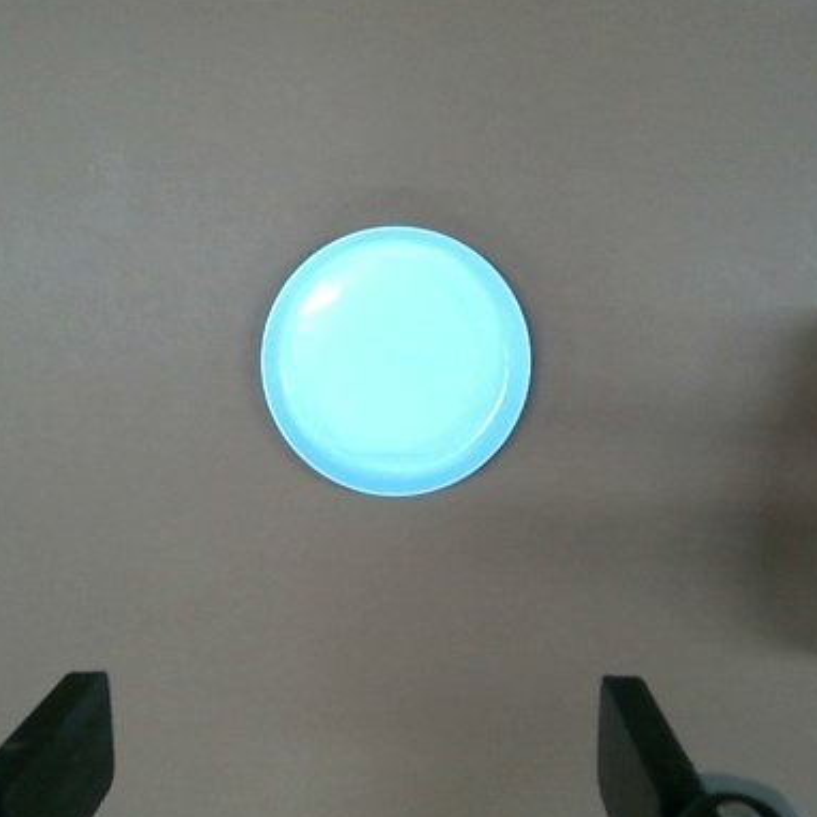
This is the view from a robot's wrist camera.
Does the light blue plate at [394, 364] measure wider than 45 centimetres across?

no

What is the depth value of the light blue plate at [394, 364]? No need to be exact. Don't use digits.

fifty-eight centimetres

